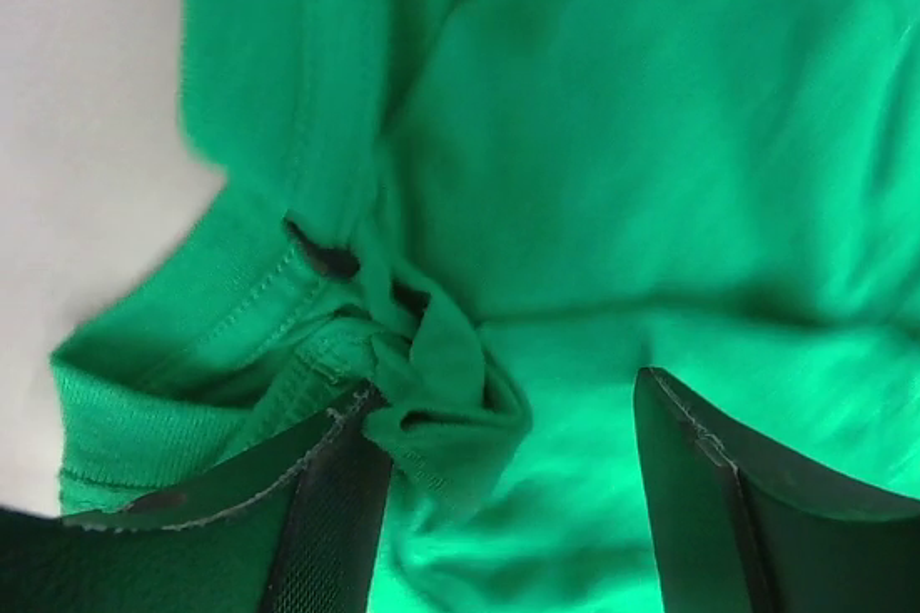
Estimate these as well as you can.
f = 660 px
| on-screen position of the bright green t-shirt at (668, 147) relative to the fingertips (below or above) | above |
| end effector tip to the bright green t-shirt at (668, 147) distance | 2.4 inches |
